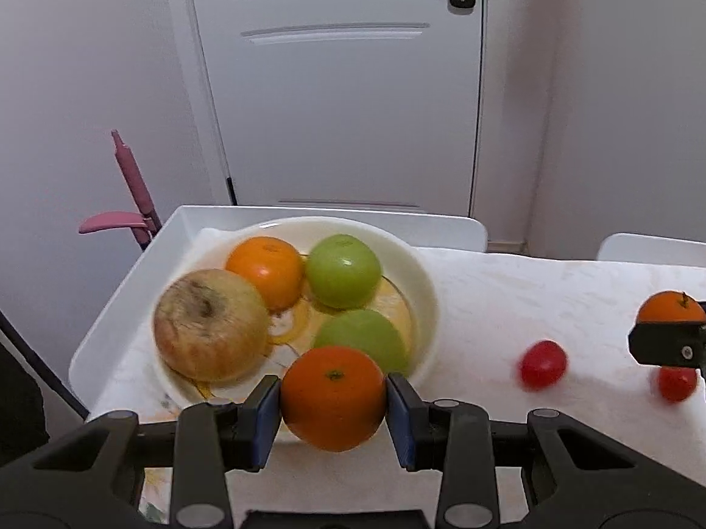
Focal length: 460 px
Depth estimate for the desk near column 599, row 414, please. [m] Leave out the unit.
0.252

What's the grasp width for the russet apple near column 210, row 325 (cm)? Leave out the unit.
7.1

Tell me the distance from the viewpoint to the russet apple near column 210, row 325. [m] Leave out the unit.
0.254

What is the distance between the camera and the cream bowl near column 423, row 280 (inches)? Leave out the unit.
12.5

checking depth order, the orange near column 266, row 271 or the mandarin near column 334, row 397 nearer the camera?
mandarin

